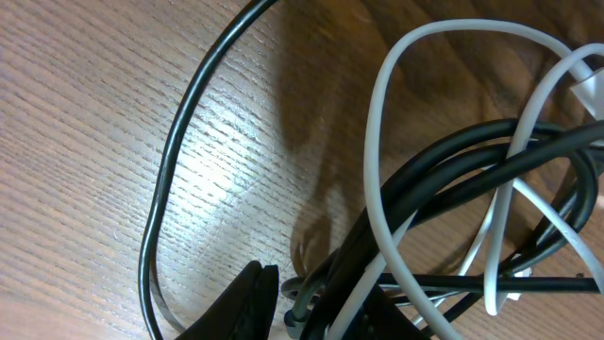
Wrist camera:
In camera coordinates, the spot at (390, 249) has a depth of 6.9 cm.
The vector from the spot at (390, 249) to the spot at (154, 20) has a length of 10.2 cm.
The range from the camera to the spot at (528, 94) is 11.1 cm.
